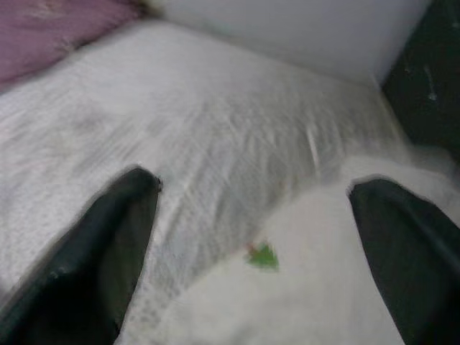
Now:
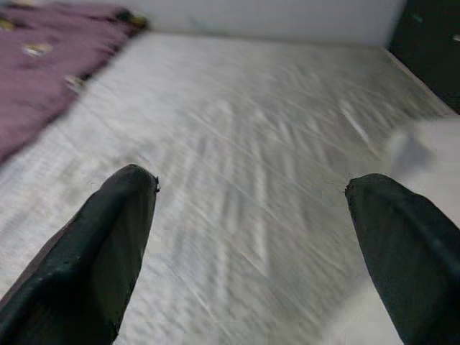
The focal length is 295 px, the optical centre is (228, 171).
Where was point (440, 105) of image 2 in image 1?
[401, 150]
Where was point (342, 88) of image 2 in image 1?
[316, 113]
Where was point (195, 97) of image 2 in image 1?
[175, 87]
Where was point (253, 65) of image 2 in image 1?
[243, 74]
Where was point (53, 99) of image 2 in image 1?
[44, 56]
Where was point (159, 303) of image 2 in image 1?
hidden
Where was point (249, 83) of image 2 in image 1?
[231, 87]
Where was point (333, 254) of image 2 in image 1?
[227, 244]
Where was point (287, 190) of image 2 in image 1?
[215, 183]
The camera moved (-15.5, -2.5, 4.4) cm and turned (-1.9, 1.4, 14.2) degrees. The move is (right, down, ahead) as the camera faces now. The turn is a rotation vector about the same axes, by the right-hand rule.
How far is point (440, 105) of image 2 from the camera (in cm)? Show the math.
In image 1: (401, 150)
Lens distortion: small
With the camera's turn undone = (401, 150) rotated by (1.9, -1.4, -14.2) degrees = (381, 100)
Parallax in x = 381 - 440 = -59 px
Pixels from centre = 381 - 228 = 153 px
Depth = (focal length × move right - pixels from centre × move ahead) / parallax = (295 × (-15.5) - 153 × 4.4) / (-59) = (-4572.5 - 673.2) / (-59) = -5245.7 / (-59) = 88.9 cm
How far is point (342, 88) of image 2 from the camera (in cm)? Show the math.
In image 1: (316, 113)
Lens distortion: small
With the camera's turn undone = (316, 113) rotated by (1.9, -1.4, -14.2) degrees = (291, 84)
Parallax in x = 291 - 342 = -51 px
Pixels from centre = 291 - 228 = 63 px
Depth = (focal length × move right - pixels from centre × move ahead) / parallax = (295 × (-15.5) - 63 × 4.4) / (-51) = (-4572.5 - 277.2) / (-51) = -4849.7 / (-51) = 95.1 cm
